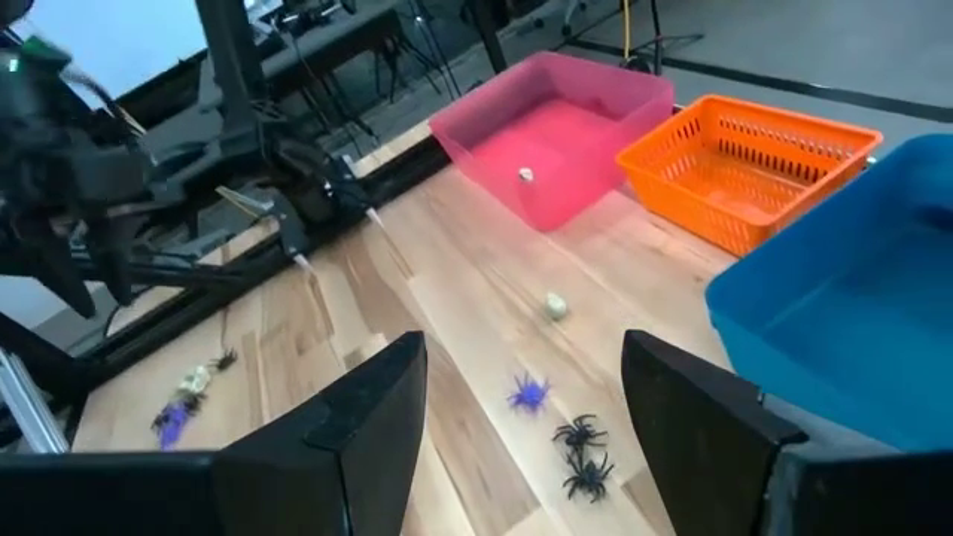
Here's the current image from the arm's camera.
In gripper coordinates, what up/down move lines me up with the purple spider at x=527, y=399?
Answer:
down: 15.5 cm
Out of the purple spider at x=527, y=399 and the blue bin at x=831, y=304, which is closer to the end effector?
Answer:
purple spider
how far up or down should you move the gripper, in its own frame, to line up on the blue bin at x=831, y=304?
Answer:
down: 7.5 cm
